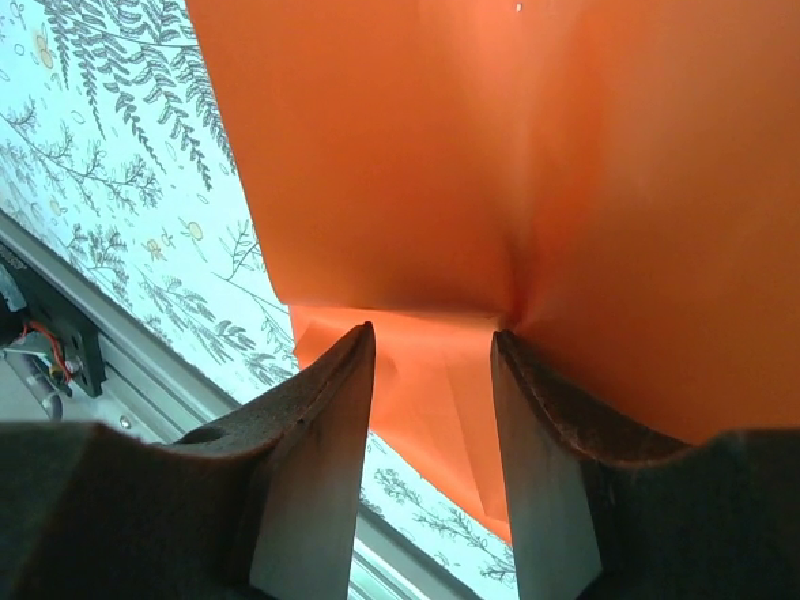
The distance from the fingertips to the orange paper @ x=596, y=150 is 68 mm.
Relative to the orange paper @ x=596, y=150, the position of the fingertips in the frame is lower.
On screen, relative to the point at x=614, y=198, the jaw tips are lower.
